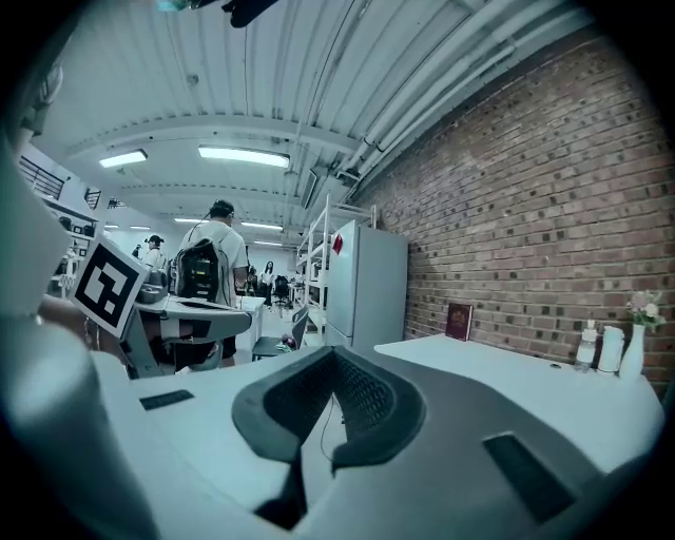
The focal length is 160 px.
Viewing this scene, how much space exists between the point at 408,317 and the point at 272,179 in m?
3.29

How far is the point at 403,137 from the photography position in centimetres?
123.5

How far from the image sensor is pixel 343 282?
1.24 m

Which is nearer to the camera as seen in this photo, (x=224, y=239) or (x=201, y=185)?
(x=224, y=239)

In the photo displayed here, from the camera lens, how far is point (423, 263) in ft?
4.04

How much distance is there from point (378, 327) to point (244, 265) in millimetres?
1128

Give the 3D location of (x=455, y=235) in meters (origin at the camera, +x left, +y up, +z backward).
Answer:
(-0.856, 0.234, -0.963)

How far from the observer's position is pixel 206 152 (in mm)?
1430

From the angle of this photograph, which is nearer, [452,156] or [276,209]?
[452,156]

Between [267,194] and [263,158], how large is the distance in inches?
69.80

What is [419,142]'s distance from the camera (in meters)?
1.25

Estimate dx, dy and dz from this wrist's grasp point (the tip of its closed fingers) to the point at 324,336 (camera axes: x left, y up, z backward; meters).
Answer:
(0.098, -0.657, -1.472)

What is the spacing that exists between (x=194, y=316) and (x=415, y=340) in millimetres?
1059

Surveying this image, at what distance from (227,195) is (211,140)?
4.998ft

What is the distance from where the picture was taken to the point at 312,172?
223.7cm

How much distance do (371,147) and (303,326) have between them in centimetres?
210.2

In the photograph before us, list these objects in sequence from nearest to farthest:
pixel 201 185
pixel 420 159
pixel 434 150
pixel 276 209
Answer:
pixel 434 150 → pixel 420 159 → pixel 201 185 → pixel 276 209

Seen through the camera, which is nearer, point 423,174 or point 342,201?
point 423,174

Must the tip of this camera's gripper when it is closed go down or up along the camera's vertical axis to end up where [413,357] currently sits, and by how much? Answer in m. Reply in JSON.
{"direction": "down", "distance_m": 0.373}

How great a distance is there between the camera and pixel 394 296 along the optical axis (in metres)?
1.25

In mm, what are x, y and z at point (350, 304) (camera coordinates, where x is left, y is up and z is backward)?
(-115, -253, -1110)

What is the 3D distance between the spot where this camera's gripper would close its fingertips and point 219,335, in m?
0.13

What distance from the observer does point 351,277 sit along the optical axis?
112.2 centimetres

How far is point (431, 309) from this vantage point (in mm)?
1103

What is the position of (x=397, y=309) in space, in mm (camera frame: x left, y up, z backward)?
(-523, -342, -1259)

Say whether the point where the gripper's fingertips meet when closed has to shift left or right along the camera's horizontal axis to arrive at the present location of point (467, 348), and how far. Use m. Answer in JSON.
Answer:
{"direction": "right", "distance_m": 0.751}

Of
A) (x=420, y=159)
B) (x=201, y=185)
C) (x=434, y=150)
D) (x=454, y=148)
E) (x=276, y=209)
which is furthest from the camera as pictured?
(x=276, y=209)
